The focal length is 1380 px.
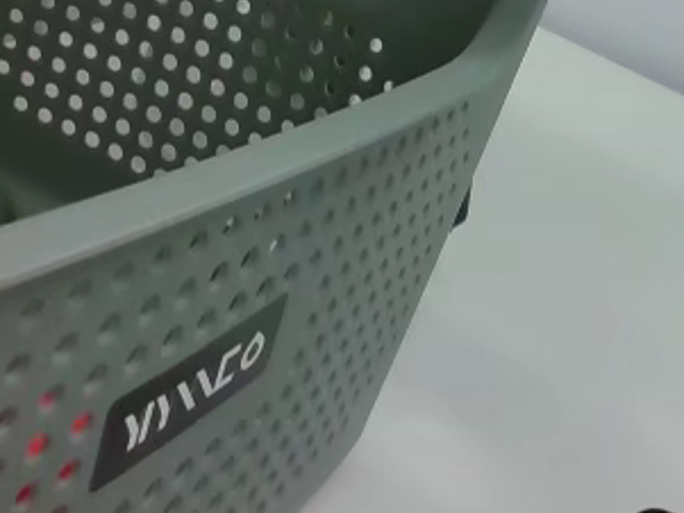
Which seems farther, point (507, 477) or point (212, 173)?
point (507, 477)

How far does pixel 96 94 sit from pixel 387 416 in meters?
0.150

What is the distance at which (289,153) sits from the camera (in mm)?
252

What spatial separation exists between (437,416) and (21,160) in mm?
176

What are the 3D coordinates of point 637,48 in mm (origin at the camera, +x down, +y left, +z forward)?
(-139, -198, 911)

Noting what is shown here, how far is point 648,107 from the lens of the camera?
835mm

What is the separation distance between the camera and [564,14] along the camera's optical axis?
36.51 inches

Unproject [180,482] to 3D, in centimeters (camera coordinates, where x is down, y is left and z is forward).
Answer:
(4.7, 3.3, 29.3)

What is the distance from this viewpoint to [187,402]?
27.5cm

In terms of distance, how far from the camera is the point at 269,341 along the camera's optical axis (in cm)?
29.7

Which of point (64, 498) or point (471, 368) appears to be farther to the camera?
point (471, 368)

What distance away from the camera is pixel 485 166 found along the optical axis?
0.679 m

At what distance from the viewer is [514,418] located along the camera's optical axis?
0.487 m

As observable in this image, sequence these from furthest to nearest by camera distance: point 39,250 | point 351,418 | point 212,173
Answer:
point 351,418 > point 212,173 > point 39,250

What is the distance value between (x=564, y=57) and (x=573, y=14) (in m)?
0.069

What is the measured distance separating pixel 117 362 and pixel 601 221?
454mm

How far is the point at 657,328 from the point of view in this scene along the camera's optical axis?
1.917 feet

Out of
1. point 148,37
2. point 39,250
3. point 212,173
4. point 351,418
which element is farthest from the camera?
point 148,37

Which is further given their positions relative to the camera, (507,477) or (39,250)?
(507,477)

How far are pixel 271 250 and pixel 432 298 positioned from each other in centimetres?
27.3

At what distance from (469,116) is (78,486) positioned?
0.146 m

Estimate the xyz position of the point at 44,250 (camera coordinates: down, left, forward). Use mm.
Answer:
(-1, 42, 200)

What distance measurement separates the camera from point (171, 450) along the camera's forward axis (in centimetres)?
28.0
